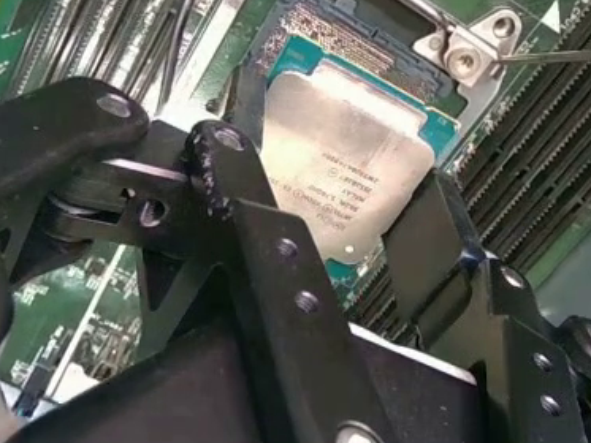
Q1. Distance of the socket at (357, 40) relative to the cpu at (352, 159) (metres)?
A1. Approximately 0.038 metres.

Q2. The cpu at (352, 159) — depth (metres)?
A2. Roughly 0.143 metres from the viewpoint.

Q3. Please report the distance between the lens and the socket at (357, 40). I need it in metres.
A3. That's 0.161 metres.

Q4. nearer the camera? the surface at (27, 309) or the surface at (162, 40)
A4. That would be the surface at (162, 40).

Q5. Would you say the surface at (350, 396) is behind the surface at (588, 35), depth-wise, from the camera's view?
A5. No

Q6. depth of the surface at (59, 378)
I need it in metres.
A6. It's about 0.225 metres away.

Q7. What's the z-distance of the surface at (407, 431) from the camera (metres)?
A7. The surface at (407, 431) sits about 0.078 metres away.

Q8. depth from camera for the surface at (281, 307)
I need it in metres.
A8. Somewhere near 0.076 metres.

